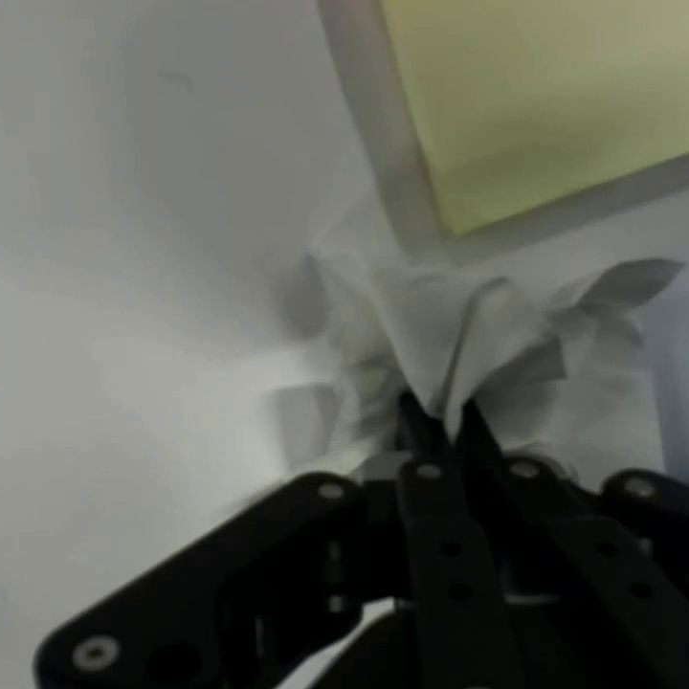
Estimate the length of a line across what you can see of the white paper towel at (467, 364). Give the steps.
True size ≈ 7.4 cm
Edges: (339, 357), (648, 375)
Apparent size = √((648 - 339)² + (375 - 357)²) = 310 px
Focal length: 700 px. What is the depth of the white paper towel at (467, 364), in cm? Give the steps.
Depth = focal length · true size / apparent size = 700 · 7.4 / 310 = 16.7 cm
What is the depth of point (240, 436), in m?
0.18
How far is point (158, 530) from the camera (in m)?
0.19
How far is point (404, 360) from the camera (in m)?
0.15
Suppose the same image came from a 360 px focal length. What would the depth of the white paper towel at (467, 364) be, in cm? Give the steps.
Depth = focal length · true size / apparent size = 360 · 7.4 / 310 = 8.6 cm
